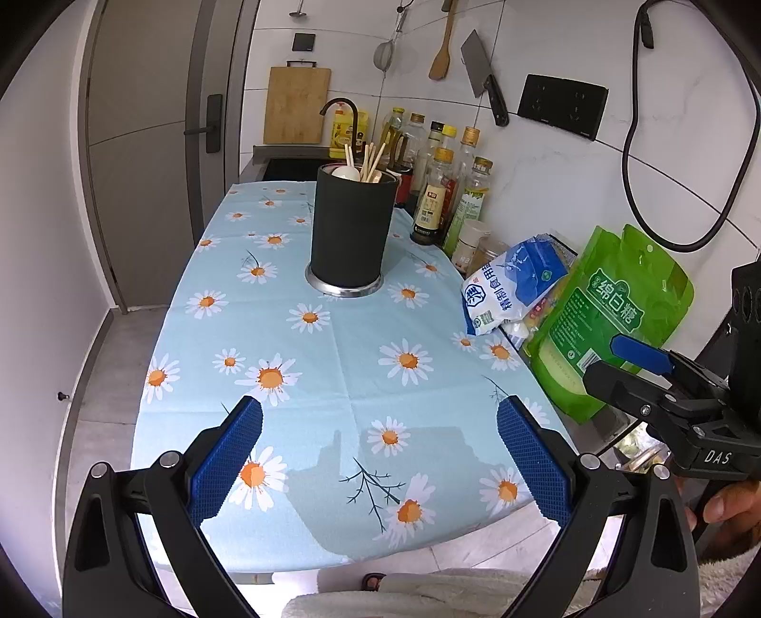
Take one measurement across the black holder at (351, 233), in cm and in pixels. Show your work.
Physical size: about 10.1 cm
Edges: (313, 227), (387, 237)
Apparent size = sqrt((387 - 313)^2 + (237 - 227)^2) = 75 px
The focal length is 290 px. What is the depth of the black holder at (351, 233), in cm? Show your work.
Distance = focal length * physical size / apparent size = 290 * 10.1 / 75 = 39.1 cm
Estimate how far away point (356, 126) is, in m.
0.99
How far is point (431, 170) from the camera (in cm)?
50.0
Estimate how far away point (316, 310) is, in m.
0.38
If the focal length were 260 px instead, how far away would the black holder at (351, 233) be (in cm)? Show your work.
Distance = focal length * physical size / apparent size = 260 * 10.1 / 75 = 35.0 cm
